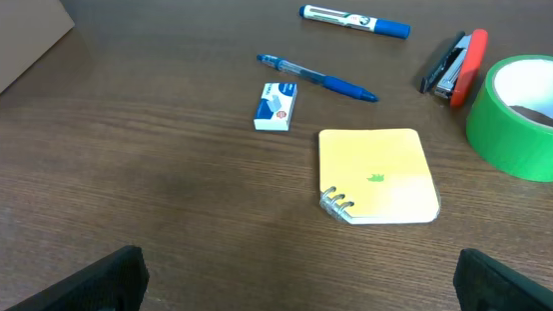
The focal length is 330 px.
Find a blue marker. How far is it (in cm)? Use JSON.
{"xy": [382, 27], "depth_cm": 37.3}
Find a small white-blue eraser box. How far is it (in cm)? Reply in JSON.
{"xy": [272, 119], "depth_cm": 28.5}
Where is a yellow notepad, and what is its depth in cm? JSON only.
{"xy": [378, 190], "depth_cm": 23.2}
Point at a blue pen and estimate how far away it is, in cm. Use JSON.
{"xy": [329, 82], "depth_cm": 31.9}
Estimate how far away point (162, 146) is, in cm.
29.4
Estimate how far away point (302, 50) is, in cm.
37.4
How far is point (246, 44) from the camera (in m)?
0.392
